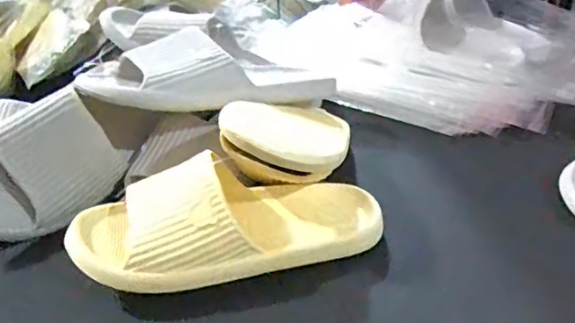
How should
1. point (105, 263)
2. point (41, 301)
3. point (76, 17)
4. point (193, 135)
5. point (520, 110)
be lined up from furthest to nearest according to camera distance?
point (76, 17)
point (520, 110)
point (193, 135)
point (41, 301)
point (105, 263)

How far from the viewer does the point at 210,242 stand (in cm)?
42.8

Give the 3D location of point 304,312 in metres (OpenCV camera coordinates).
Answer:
(0.013, 0.118, 0.423)

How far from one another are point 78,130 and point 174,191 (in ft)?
0.472

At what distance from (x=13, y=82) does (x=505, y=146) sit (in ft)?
2.232

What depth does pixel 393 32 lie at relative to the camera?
0.764 meters

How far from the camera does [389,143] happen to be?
647 millimetres

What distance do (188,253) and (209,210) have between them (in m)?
0.037

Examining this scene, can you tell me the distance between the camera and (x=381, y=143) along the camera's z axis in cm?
64.9

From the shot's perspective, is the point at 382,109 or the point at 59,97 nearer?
the point at 59,97

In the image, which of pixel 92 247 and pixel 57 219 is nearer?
pixel 92 247

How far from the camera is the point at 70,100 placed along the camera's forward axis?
0.513m

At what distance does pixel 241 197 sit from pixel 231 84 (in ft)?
0.439

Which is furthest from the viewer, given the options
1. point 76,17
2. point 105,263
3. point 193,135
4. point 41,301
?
point 76,17

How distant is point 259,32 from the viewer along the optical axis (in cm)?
90.5

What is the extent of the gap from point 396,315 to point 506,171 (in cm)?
24.5

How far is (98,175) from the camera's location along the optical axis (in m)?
0.546

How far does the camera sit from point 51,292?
48.5 cm

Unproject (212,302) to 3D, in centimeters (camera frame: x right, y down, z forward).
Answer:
(-6.1, 11.4, 43.8)

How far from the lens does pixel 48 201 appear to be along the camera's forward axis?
0.519 metres

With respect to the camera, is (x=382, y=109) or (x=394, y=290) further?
(x=382, y=109)

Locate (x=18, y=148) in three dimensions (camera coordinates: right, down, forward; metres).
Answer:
(-0.245, -0.012, 0.495)

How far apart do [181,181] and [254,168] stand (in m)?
0.064
